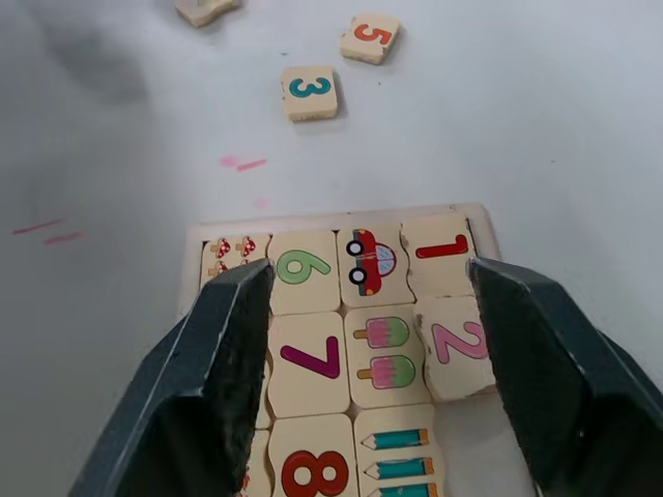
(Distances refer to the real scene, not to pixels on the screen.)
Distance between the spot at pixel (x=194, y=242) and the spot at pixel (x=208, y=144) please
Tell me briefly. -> Around 55 mm.
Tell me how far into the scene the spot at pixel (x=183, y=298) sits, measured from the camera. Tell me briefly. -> 162 mm from the camera.
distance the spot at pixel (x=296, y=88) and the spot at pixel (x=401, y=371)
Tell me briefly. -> It's about 150 mm.
